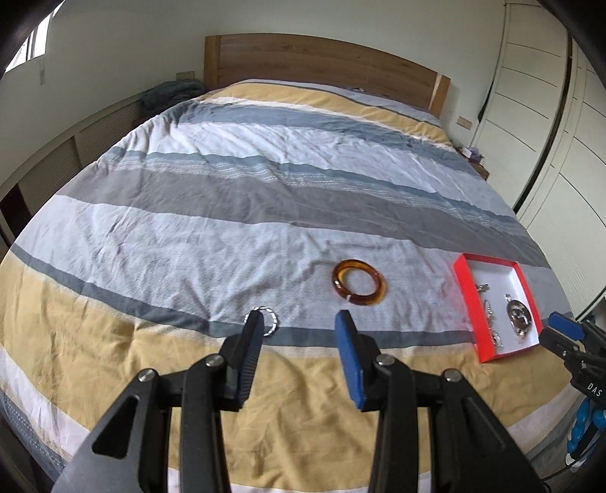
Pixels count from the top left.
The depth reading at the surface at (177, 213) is 37.6 cm.
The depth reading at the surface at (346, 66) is 121.3 cm.
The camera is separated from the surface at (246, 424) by 18.5 cm.
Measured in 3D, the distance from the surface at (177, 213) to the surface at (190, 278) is 15.4 cm.
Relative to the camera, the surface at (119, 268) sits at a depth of 27.3 cm.
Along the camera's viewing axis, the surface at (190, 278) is 29.2 cm out.
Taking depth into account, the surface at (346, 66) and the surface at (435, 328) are 171.5 cm apart.
